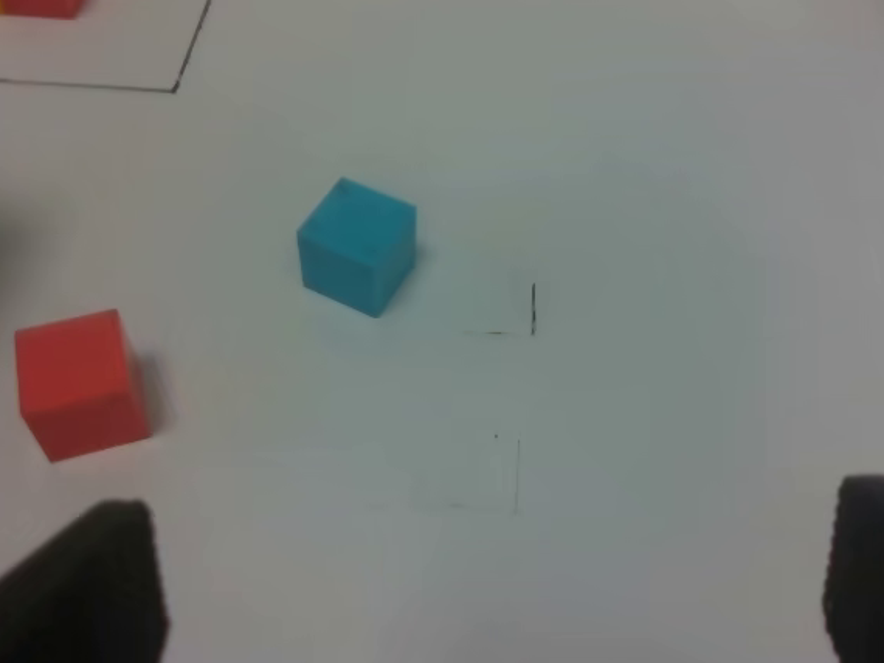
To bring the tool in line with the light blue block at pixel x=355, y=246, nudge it left.
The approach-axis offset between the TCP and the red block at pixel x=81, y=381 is 23 centimetres.
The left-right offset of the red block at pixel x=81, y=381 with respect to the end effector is 15 centimetres to the left.
